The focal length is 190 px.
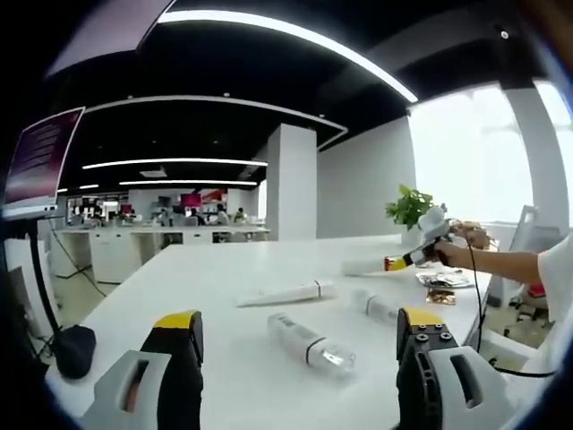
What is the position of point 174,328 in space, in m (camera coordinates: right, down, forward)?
(-0.062, 0.053, 0.072)

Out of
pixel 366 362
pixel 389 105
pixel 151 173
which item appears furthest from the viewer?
pixel 151 173

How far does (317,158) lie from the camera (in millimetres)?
4023

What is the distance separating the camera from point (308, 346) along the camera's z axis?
169 mm

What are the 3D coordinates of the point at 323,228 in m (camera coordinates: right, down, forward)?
(0.583, 0.074, 3.911)

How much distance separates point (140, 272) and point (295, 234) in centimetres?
296.2

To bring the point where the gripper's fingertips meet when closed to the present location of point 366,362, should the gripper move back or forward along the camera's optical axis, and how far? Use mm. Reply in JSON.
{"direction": "forward", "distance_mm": 37}

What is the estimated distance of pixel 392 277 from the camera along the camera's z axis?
1.488 ft

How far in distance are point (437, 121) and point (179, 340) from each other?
2.91 meters

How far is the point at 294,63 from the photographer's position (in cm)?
167.7

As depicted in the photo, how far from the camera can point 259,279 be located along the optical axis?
462mm

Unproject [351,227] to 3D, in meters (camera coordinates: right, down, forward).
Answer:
(0.978, 0.031, 3.223)

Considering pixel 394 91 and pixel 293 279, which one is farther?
pixel 394 91

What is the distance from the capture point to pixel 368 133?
2.75m

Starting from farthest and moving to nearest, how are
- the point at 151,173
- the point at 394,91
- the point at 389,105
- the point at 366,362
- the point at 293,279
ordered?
the point at 151,173
the point at 389,105
the point at 394,91
the point at 293,279
the point at 366,362

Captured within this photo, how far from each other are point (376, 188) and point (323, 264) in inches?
98.68

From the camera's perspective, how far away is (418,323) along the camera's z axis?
0.07m

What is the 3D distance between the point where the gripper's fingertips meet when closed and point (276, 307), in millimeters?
211

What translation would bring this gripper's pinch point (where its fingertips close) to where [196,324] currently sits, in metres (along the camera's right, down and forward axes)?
(-0.054, 0.006, -0.038)

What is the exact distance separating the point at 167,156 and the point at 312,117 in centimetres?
358.8

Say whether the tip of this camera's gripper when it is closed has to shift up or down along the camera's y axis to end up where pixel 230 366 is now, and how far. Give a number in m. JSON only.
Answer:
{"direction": "down", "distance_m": 0.103}

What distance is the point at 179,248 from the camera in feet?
2.70

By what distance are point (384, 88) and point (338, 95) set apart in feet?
2.29

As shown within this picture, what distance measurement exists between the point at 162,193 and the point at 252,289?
556.7 cm

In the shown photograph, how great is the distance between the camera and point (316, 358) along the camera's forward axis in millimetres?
157

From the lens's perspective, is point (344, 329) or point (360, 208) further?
point (360, 208)

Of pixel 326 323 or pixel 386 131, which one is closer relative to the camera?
pixel 326 323
